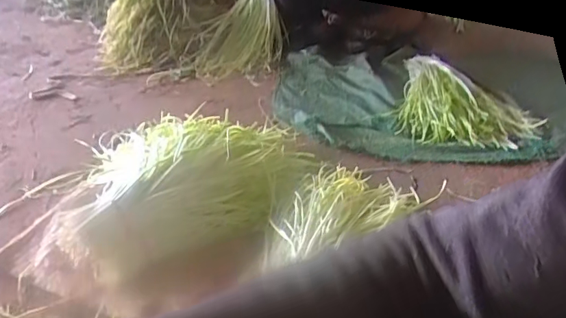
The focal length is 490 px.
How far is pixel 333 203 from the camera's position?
3.792ft

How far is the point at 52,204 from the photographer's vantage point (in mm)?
1260

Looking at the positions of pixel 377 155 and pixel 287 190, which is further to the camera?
pixel 377 155

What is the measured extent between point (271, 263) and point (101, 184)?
0.575 metres

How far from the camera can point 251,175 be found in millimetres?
1219

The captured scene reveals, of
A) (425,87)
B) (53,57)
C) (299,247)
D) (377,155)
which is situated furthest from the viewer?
(53,57)

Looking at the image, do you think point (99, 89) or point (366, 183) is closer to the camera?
point (366, 183)

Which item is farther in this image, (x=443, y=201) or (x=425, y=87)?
(x=425, y=87)

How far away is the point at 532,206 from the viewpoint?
287 mm

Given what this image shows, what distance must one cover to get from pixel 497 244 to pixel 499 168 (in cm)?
122.7

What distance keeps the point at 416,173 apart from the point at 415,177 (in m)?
0.030

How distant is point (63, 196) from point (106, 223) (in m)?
0.367

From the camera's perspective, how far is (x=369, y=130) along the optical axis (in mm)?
1568

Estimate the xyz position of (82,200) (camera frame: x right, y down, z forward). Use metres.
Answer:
(-0.520, 0.108, 1.276)

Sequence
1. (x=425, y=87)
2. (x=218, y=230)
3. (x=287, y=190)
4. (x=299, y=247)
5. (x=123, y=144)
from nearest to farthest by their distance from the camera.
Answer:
(x=299, y=247), (x=218, y=230), (x=287, y=190), (x=123, y=144), (x=425, y=87)

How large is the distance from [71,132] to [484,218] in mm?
1524

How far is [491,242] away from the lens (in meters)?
0.290

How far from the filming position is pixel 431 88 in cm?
181.2

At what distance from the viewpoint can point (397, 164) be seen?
139.5 centimetres

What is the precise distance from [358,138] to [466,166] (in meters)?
0.332

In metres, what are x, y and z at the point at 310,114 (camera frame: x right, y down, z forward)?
(0.080, -0.133, 1.457)

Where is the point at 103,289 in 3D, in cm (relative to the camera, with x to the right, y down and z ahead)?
(-37.7, 27.5, 103.5)

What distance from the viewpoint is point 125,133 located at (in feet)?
5.190
